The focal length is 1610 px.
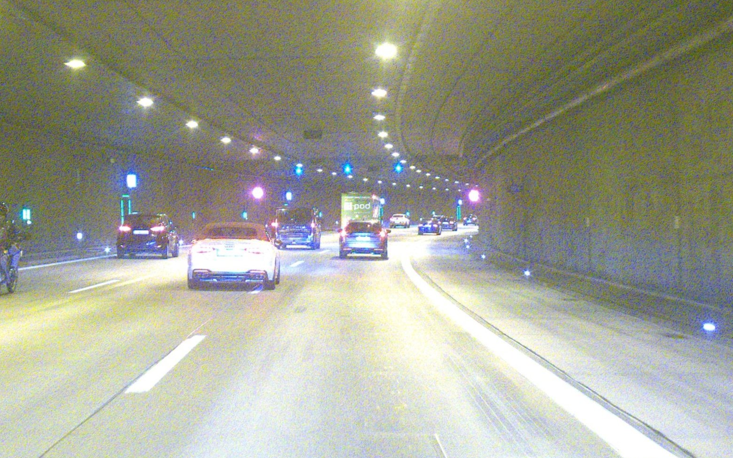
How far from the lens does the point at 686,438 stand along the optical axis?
36.5 feet

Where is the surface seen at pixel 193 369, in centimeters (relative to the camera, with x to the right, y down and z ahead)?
(-169, 137, 1573)

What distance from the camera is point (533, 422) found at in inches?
472

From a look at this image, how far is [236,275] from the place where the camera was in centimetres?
3174

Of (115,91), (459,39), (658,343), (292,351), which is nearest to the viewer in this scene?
(292,351)

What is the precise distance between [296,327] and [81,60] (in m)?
14.2

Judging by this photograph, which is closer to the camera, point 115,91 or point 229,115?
point 115,91

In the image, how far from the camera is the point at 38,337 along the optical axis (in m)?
19.7

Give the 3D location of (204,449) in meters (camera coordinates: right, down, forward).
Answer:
(-1.06, 1.44, 10.52)

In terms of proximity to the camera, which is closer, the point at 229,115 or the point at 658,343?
the point at 658,343

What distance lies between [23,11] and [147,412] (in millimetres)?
15080

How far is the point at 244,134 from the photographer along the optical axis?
67.7 m

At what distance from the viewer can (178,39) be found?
32.1 metres

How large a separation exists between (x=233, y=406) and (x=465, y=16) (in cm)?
1772

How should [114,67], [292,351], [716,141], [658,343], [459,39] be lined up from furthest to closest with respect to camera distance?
[114,67]
[459,39]
[716,141]
[658,343]
[292,351]

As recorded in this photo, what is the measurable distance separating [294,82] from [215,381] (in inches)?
1124

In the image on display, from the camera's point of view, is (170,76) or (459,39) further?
(170,76)

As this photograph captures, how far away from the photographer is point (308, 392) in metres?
13.9

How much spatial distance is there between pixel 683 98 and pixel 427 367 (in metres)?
12.2

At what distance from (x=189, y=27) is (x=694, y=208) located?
32.8 feet

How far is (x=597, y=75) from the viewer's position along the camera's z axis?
108 ft

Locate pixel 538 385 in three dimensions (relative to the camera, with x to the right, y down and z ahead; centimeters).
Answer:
(154, 140, 1445)

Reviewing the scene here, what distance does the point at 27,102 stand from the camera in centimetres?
4684
